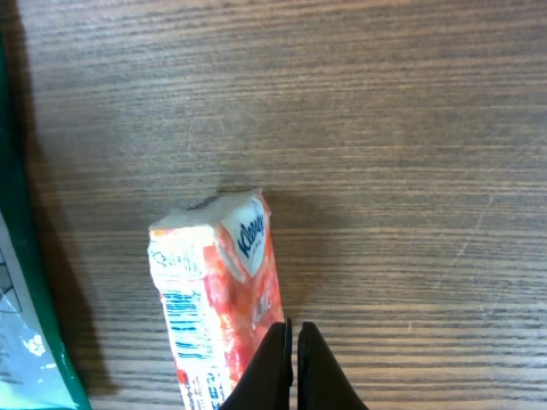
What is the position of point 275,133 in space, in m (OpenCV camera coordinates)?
(0.001, -0.029, 0.149)

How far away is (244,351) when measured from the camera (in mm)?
115

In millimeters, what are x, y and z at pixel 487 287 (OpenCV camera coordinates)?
(88, 34, 146)

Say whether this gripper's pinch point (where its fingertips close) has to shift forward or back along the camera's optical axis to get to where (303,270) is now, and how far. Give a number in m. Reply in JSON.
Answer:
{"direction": "forward", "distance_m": 0.066}

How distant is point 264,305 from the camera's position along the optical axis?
13.6cm

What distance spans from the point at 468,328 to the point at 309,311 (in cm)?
6.8

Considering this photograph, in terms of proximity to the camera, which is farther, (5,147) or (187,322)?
(5,147)

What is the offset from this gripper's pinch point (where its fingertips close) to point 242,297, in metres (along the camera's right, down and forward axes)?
(-0.015, -0.006, 0.020)

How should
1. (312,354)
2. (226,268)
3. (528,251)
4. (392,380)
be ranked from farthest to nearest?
(392,380) → (528,251) → (226,268) → (312,354)

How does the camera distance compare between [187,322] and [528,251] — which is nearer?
[187,322]

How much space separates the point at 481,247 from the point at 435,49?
0.258 ft

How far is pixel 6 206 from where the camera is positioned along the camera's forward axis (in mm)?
170

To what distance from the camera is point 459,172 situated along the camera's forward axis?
0.138m

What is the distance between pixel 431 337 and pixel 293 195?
0.086 m

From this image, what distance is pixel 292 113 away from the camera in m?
0.146

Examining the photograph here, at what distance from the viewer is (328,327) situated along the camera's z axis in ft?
0.543

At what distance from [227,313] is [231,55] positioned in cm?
9.8

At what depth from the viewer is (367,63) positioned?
13.6 cm

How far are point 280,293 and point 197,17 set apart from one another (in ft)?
0.391

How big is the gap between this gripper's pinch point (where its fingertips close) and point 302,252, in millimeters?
67

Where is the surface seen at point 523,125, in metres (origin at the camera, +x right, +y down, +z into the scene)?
(0.092, -0.029, 0.129)

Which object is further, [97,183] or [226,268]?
[97,183]

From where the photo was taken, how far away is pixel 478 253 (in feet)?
0.472

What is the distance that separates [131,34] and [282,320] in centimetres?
13.6

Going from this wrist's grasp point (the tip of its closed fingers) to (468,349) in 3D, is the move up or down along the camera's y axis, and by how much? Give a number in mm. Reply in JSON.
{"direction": "down", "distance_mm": 28}

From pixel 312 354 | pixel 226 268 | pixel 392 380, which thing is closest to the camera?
pixel 312 354

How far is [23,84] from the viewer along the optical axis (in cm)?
16.7
